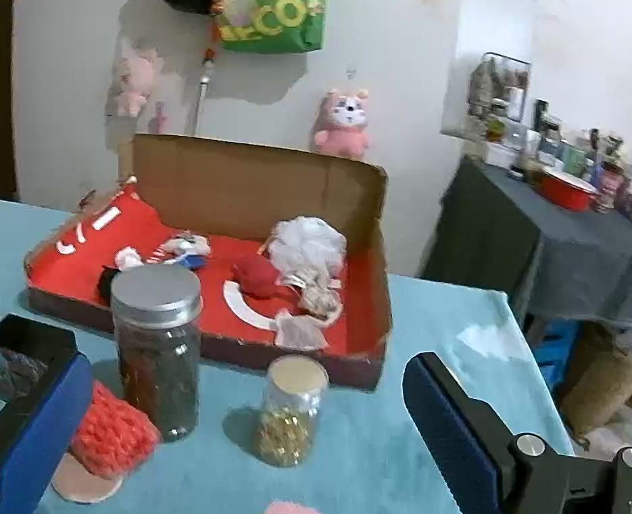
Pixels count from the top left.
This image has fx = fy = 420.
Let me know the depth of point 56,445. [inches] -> 3.1
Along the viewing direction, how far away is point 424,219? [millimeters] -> 1495
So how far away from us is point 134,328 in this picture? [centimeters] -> 22.6
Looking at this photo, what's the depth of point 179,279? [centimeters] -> 25.4
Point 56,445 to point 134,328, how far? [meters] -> 0.155
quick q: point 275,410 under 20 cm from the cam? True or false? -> false
